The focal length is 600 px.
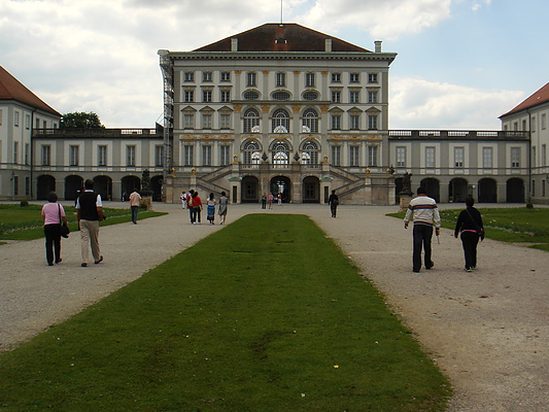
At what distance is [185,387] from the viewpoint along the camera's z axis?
5.34 m

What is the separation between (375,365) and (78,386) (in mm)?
2796

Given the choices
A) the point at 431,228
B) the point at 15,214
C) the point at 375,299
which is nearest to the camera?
the point at 375,299

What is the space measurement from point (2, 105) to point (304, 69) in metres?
34.3

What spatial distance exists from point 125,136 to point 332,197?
44503 millimetres

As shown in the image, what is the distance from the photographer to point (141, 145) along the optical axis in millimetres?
74243

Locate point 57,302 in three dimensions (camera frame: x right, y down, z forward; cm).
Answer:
(-335, 149, 931)

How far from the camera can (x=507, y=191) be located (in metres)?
75.0

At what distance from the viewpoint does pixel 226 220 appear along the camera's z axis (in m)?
33.6

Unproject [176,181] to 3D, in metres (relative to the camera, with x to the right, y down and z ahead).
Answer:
(-10.14, -2.51, 62.55)

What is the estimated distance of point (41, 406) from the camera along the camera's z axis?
4.92 metres

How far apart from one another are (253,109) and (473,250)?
60230 mm

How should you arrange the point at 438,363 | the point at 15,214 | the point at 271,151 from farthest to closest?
1. the point at 271,151
2. the point at 15,214
3. the point at 438,363

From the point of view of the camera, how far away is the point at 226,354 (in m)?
6.29

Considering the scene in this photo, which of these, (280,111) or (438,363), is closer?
(438,363)

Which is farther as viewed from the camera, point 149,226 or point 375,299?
point 149,226

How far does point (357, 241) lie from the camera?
20.5 m

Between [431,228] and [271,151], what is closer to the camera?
[431,228]

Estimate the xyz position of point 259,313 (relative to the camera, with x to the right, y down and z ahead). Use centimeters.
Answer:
(-21, 147, 826)

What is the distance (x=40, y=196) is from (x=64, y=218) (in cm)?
6570

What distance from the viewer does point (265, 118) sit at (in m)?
71.6

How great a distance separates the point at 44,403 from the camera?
4.98 meters

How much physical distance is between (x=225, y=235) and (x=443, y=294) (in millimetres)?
12432
